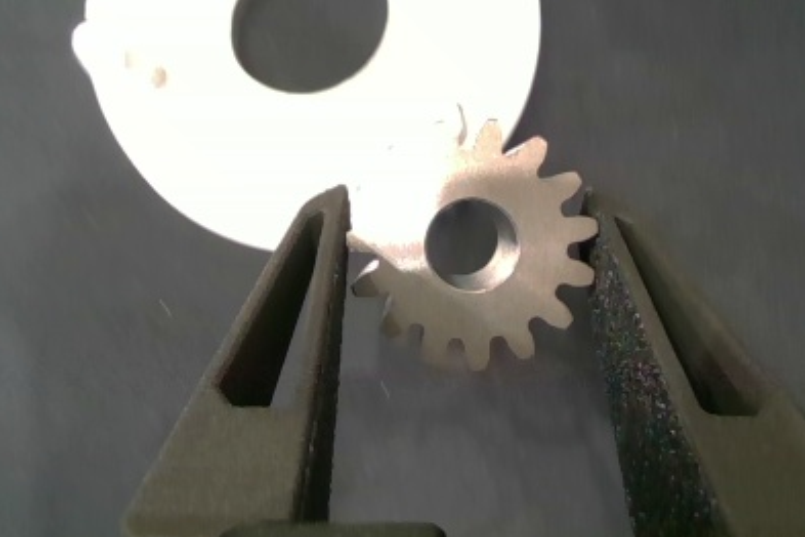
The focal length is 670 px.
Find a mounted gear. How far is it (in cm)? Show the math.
Pixel: (474, 300)
Opposite edges: (362, 295), (565, 217)
Size in pixels = sqrt((565 - 362)^2 + (295 - 217)^2) = 217 px
Actual size: about 3.5 cm
Depth = focal length * actual size / size in pixels = 670 * 3.5 / 217 = 10.8 cm
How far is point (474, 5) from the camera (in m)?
0.20
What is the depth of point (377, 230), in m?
0.11
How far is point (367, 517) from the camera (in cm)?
19.7
